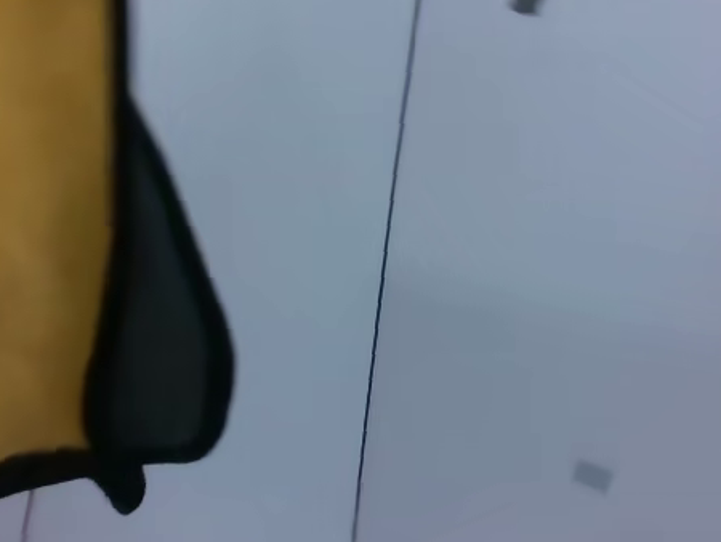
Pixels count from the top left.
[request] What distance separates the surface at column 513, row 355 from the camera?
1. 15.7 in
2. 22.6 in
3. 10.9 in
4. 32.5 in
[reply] 4. 32.5 in
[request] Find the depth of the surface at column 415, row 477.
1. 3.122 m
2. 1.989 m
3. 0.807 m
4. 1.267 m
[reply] 3. 0.807 m
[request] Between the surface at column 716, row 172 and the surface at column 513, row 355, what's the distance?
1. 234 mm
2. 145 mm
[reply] 1. 234 mm
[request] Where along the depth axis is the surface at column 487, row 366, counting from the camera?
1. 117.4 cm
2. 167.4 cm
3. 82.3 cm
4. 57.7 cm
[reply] 3. 82.3 cm
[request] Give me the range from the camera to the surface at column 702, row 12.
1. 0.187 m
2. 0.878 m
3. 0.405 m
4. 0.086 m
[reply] 2. 0.878 m
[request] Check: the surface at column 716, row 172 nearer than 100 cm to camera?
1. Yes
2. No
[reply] 1. Yes
